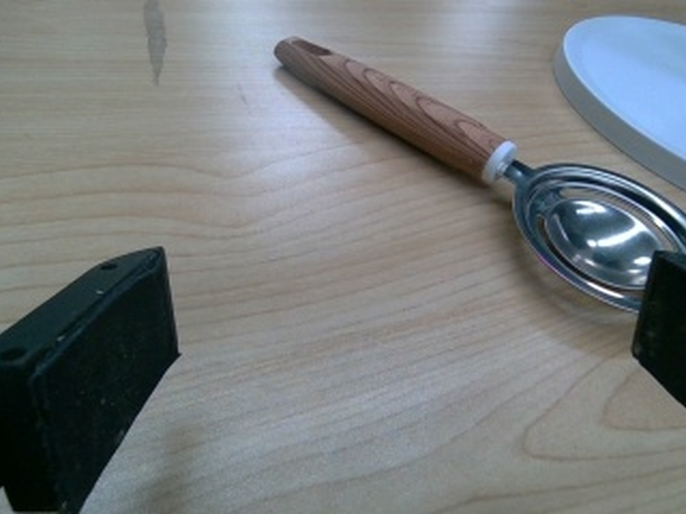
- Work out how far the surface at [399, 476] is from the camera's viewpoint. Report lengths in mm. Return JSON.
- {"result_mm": 109}
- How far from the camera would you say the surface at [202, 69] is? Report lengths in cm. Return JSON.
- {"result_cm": 21.3}
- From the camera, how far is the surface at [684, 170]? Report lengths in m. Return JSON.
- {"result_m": 0.204}
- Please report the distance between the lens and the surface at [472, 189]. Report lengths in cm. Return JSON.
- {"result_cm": 18.4}
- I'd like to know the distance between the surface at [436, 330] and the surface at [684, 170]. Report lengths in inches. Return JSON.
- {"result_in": 6.1}
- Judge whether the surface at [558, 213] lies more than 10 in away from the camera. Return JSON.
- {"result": false}
